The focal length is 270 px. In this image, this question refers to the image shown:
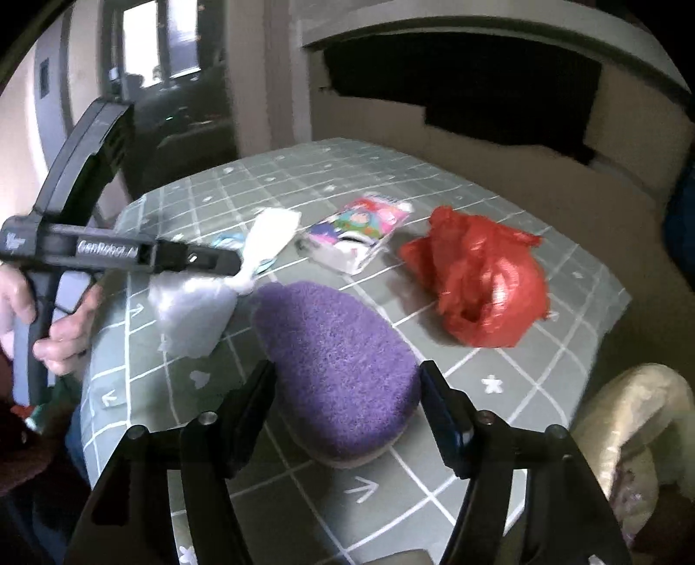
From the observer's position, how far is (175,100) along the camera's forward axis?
68.9cm

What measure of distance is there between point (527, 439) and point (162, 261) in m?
0.171

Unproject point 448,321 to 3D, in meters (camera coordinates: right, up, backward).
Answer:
(0.061, -0.016, -0.152)

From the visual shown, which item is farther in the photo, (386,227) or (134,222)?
(134,222)

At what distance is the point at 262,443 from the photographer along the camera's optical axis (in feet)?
0.390

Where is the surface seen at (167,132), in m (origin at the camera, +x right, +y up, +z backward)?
(-0.749, 0.681, -0.779)

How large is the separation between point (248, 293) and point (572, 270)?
328 millimetres

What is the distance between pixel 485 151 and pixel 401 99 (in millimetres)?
217

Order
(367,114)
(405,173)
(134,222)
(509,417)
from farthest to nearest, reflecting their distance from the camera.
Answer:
(367,114) → (405,173) → (134,222) → (509,417)

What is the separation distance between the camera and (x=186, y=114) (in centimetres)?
76.1

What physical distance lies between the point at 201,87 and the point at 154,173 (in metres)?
0.412

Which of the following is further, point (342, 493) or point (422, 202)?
point (422, 202)

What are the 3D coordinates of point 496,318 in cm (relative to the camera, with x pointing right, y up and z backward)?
(8.2, -1.3, -12.9)

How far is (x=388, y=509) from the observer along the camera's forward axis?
9.5 centimetres

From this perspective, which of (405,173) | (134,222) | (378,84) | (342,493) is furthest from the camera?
(378,84)

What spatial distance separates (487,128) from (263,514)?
49.3cm

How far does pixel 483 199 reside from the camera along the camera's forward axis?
12.87 inches

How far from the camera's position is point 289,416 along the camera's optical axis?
0.097 meters

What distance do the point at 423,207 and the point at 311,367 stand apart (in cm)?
25.5

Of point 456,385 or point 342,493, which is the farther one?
point 456,385

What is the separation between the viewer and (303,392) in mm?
99

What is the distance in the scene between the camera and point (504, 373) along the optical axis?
14.6cm

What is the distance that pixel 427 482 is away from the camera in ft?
0.341
